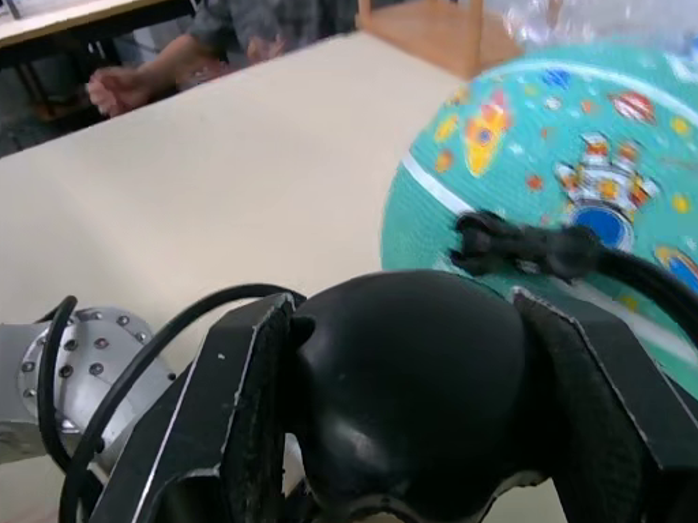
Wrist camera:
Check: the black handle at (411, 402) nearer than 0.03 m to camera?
no
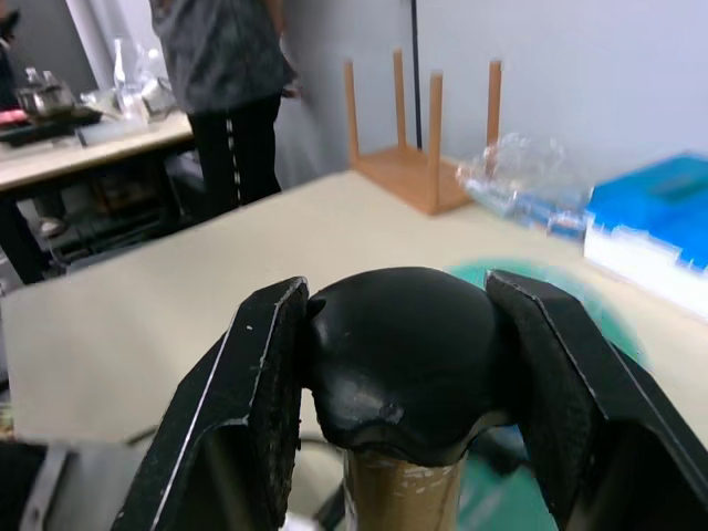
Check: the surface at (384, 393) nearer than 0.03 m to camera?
no
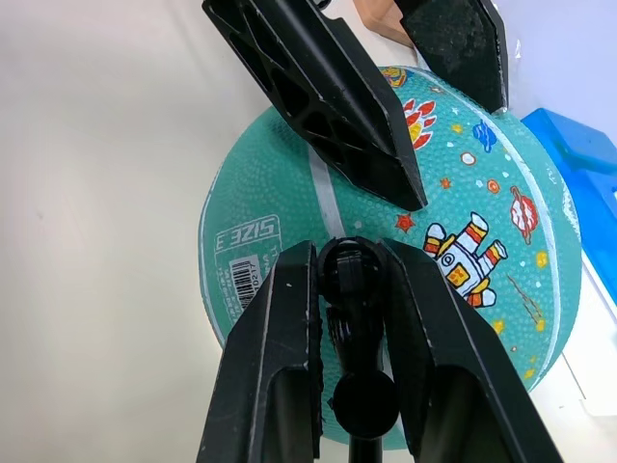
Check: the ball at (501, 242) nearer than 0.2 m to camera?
yes
